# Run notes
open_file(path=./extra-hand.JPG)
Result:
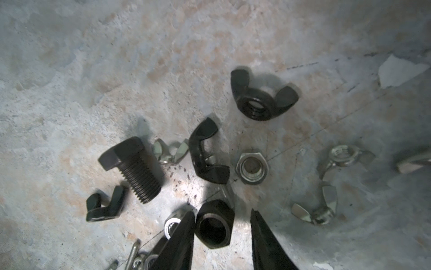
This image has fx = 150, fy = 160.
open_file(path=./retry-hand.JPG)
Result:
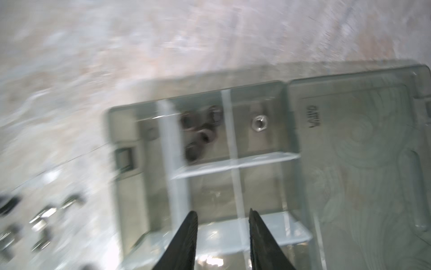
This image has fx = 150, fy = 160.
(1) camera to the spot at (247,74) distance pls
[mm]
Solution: 210 mm
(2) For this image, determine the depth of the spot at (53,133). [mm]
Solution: 205 mm
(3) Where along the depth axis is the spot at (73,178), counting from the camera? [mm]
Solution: 202 mm
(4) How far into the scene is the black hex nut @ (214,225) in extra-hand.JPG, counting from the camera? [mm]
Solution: 100 mm
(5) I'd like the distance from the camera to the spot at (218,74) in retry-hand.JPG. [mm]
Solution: 210 mm
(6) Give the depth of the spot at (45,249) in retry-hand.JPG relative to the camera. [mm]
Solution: 197 mm
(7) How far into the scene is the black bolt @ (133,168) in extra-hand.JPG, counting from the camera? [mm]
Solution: 99 mm
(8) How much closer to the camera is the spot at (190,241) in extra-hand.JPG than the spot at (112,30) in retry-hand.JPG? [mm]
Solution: 127 mm
